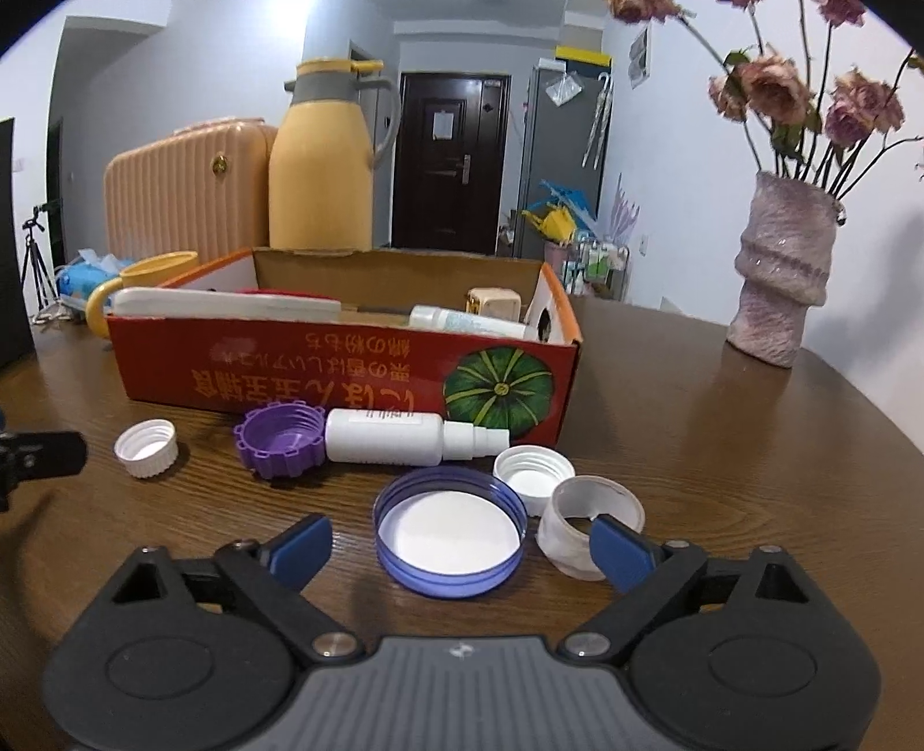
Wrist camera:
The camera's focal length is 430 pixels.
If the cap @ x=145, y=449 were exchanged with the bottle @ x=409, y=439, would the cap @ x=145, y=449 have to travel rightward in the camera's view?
yes
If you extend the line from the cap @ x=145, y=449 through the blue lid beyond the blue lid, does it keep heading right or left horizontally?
right
